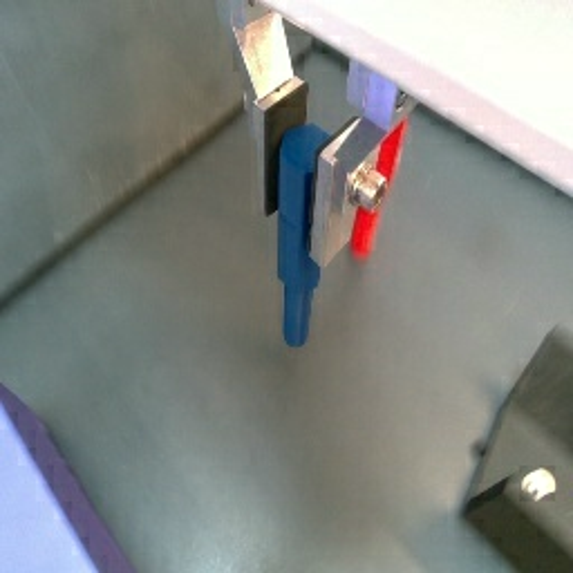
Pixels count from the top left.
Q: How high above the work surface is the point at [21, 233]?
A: about 0.9 inches
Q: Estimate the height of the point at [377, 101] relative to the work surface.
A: about 5.3 inches
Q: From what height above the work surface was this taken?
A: about 7.7 inches
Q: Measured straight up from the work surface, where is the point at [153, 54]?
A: about 2.0 inches
